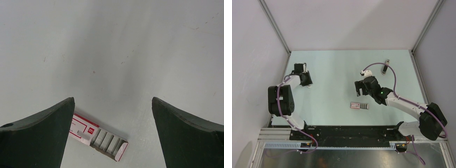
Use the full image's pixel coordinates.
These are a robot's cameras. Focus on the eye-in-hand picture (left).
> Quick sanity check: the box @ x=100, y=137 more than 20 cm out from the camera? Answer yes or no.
Yes.
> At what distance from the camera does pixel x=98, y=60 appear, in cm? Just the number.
26.4
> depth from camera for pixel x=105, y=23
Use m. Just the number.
0.265
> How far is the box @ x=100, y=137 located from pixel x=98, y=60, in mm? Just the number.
144
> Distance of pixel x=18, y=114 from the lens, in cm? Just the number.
27.2
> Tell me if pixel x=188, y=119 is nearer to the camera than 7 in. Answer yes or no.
Yes.
